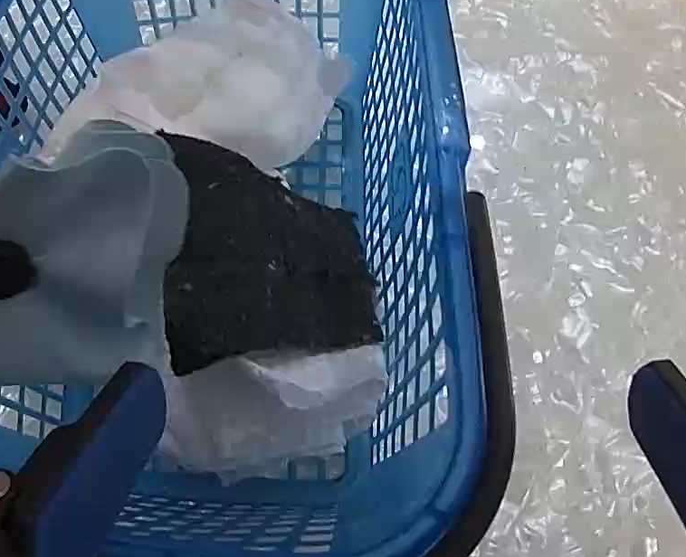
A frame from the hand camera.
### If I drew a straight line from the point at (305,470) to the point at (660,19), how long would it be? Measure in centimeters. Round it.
The segment joining the point at (305,470) and the point at (660,19) has a length of 39 centimeters.

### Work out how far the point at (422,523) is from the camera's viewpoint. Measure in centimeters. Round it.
From where the picture was taken, the point at (422,523) is about 9 centimeters away.

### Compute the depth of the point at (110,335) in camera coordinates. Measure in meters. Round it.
Seen from the camera, the point at (110,335) lies at a depth of 0.13 meters.

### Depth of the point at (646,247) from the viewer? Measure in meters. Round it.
The depth of the point at (646,247) is 0.25 meters.

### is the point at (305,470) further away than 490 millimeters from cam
No.

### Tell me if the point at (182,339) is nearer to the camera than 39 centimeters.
Yes.

